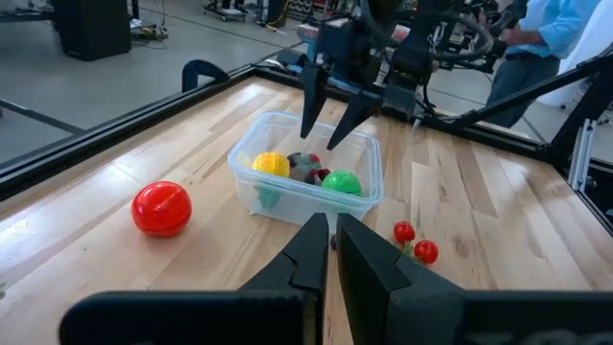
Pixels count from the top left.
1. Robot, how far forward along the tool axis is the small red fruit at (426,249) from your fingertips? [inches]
Approximately 7.8 in.
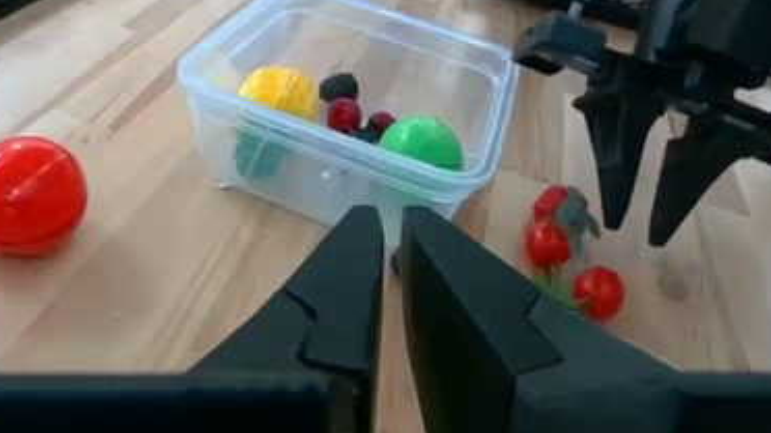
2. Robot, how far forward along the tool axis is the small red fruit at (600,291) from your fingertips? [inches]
Approximately 7.6 in.
